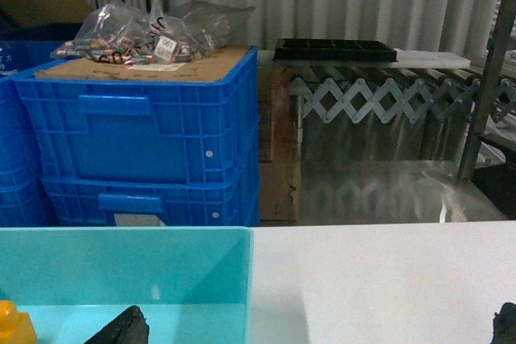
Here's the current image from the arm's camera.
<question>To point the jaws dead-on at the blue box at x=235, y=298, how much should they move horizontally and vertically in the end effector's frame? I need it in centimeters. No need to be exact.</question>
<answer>left 6 centimeters and down 25 centimeters</answer>
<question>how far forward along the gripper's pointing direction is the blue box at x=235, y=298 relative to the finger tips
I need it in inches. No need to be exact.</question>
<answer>11 inches</answer>
